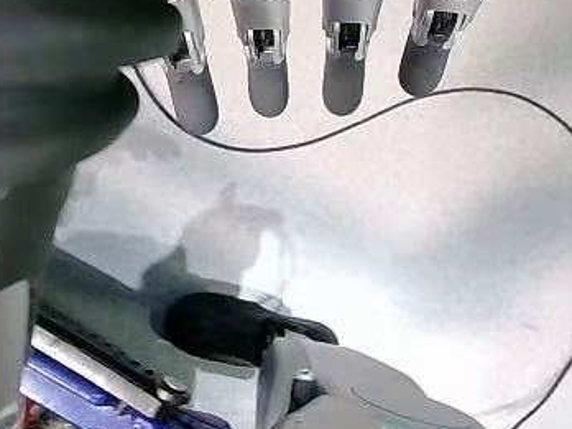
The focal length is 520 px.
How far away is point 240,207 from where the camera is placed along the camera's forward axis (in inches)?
24.12

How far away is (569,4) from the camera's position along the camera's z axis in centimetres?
64.4

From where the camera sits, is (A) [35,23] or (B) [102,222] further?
(B) [102,222]

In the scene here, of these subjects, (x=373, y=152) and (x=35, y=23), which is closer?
(x=35, y=23)

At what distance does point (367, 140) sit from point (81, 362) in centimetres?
45.1

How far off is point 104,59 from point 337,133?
22.97 inches

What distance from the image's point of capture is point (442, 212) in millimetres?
617

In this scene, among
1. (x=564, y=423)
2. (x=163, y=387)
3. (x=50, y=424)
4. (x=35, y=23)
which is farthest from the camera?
(x=564, y=423)

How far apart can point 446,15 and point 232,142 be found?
0.50 meters

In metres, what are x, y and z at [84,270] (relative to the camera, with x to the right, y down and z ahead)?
(-0.230, 0.064, 0.595)

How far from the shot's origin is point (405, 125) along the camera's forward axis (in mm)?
627

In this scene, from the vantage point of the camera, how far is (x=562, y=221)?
0.62 m

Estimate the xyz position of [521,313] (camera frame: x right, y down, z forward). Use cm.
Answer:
(27.8, 11.6, 60.6)

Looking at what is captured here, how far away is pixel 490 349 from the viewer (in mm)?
601

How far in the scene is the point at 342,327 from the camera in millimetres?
600

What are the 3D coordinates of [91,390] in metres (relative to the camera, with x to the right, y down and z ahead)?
(-0.094, 0.085, 0.251)

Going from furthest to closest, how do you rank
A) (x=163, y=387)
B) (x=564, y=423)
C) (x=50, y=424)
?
(x=564, y=423)
(x=50, y=424)
(x=163, y=387)

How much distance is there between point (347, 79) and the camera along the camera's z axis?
17.4 centimetres

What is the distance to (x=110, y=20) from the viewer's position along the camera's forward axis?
5.0 cm

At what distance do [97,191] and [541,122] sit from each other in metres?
0.54

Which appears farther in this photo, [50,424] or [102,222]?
[102,222]

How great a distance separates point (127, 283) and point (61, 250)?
0.273 ft

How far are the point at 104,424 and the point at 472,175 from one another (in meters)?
0.51
